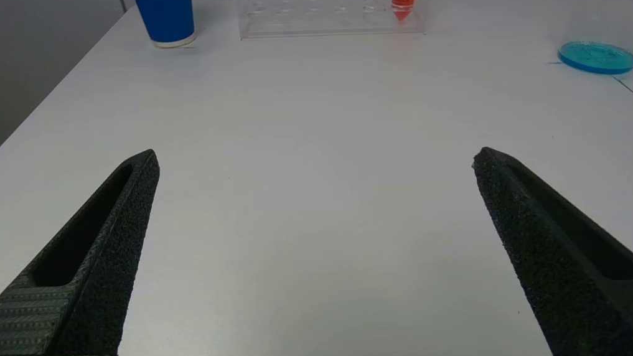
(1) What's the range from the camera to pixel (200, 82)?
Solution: Around 44.2cm.
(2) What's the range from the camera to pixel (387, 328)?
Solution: Around 22.9cm.
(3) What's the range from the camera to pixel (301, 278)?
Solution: Around 25.3cm.
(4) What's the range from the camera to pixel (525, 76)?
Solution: Around 43.8cm.
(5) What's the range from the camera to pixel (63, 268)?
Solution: Around 7.7cm.
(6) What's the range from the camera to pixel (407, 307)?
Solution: Around 23.9cm.
